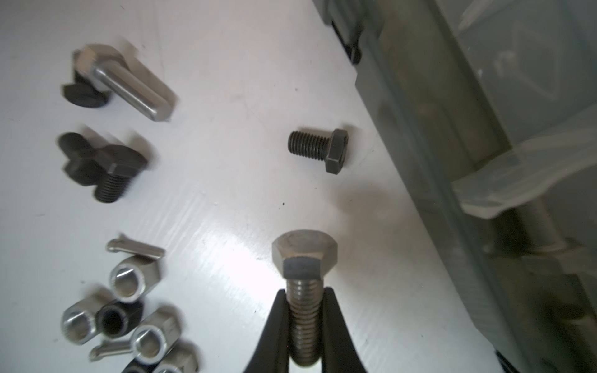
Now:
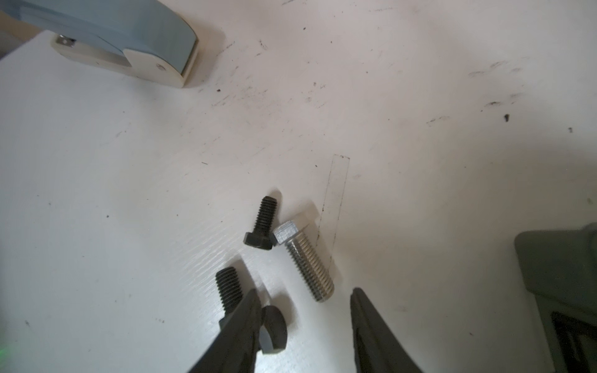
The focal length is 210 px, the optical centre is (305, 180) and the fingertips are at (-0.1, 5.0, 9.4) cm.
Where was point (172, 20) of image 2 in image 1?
out of view
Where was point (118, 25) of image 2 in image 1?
out of view
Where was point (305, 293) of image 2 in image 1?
[146, 121]
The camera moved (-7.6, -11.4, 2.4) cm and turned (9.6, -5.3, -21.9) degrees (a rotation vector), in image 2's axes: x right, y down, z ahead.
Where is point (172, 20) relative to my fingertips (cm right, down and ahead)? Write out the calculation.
Match in image 1: out of view, so can't triangulate
Depth by eye ≈ 15.0 cm
Right of the camera ≈ -9.6 cm
Down from the camera ≈ -10.8 cm
Offset = (right, down, depth) − fingertips = (-9.6, -10.8, 15.0) − (-0.1, 5.0, 9.4) = (-9.5, -15.8, 5.6) cm
Between the fingers? no
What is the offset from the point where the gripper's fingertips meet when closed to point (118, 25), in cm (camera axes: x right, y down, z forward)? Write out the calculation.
Match in image 1: out of view, so can't triangulate
Depth by eye ≈ 13.8 cm
Right of the camera ≈ -12.4 cm
Down from the camera ≈ -9.6 cm
Offset = (right, down, depth) − fingertips = (-12.4, -9.6, 13.8) − (-0.1, 5.0, 9.4) = (-12.3, -14.6, 4.4) cm
Between the fingers? no
